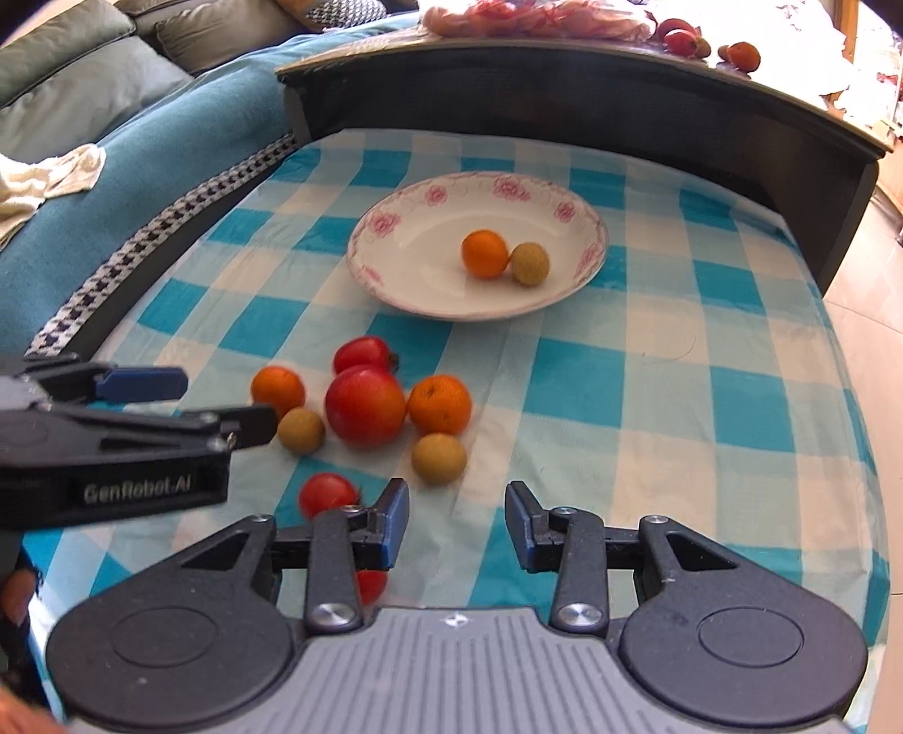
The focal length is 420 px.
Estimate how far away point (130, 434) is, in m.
0.098
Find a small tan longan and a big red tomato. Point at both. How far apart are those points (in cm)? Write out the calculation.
Small tan longan: at (439, 457), depth ≈ 19.6 cm
Big red tomato: at (365, 405), depth ≈ 20.0 cm
Difference across the image ≈ 4.3 cm
Depth difference = 20.0 - 19.6 = 0.4 cm
Distance = √(difference across the image² + depth difference²) = √(4.3² + 0.4²) = 4.3 cm
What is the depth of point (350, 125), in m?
0.389
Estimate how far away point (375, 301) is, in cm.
29.0
